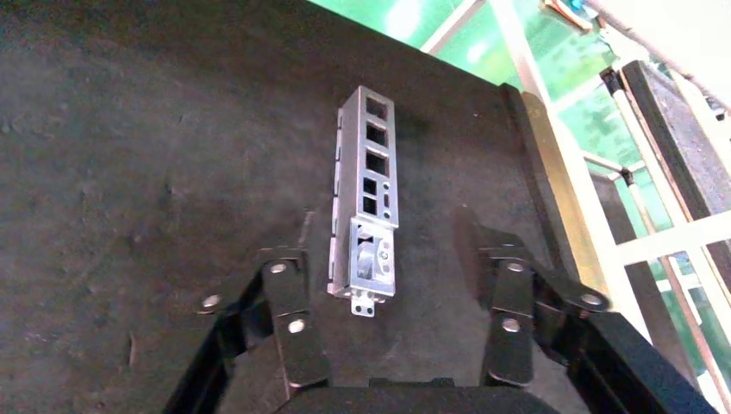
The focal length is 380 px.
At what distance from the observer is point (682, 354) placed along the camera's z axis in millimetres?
1320

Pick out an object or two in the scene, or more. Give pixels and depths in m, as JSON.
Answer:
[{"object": "black container", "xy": [130, 155], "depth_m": 0.164}]

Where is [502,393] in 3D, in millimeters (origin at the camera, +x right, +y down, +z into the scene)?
(26, 35, 71)

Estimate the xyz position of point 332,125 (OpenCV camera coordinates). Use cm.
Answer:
(-2.1, -5.4, 23.5)

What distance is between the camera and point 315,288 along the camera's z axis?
0.187m

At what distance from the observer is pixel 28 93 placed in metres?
0.152

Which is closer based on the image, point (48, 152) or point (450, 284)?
point (48, 152)

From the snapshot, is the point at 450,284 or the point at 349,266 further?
the point at 450,284

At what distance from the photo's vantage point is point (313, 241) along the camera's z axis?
0.197m

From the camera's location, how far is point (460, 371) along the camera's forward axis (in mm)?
216

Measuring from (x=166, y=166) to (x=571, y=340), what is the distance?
0.174 metres

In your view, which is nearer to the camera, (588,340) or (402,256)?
(588,340)

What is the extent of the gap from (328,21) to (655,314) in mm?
1569

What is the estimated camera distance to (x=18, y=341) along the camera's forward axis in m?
0.122

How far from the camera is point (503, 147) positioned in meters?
0.335

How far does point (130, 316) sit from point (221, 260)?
40 mm

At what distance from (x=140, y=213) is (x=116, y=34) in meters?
0.094

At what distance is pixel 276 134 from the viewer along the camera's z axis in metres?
0.210
